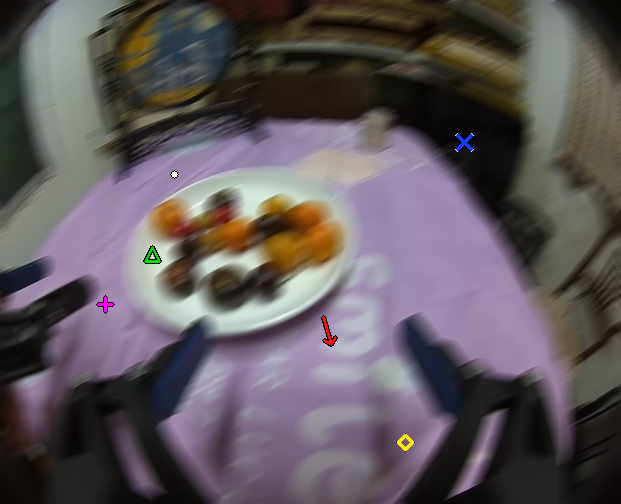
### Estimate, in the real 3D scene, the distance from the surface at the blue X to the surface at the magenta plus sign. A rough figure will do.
147 centimeters

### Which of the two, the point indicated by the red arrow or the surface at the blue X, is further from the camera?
the surface at the blue X

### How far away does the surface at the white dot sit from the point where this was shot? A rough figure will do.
42 centimeters

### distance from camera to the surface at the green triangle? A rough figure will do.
24 centimeters

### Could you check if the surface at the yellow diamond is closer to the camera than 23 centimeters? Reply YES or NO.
YES

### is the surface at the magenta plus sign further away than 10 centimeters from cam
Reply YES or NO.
YES

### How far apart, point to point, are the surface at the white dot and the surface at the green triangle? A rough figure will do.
25 centimeters

